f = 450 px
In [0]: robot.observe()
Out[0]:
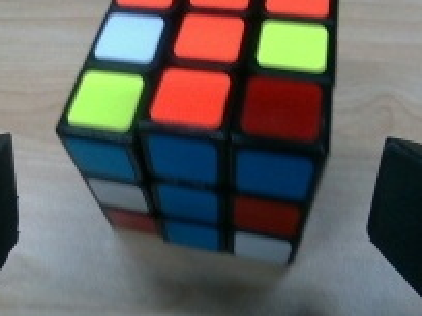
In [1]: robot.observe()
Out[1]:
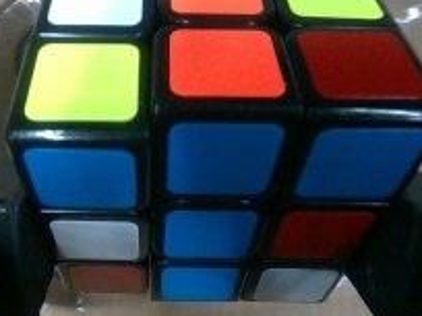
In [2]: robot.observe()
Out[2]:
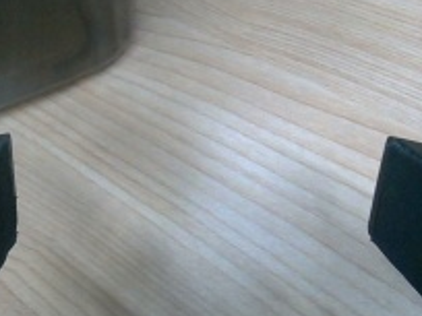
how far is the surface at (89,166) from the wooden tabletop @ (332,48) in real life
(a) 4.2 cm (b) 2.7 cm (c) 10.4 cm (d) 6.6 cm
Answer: (c) 10.4 cm
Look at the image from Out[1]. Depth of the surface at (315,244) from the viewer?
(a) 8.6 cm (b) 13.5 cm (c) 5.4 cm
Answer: (a) 8.6 cm
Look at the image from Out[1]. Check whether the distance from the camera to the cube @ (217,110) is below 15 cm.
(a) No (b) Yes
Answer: (b) Yes
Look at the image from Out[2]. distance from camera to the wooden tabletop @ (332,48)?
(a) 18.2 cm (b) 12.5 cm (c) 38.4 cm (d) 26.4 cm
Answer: (a) 18.2 cm
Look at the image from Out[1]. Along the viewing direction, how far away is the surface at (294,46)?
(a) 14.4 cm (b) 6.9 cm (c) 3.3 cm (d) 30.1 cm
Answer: (b) 6.9 cm
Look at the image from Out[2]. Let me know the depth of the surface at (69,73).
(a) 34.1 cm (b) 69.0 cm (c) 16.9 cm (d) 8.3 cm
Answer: (c) 16.9 cm
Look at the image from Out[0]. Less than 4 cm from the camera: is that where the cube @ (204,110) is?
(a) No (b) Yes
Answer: (a) No
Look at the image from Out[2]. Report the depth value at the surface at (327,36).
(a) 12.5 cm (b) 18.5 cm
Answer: (b) 18.5 cm
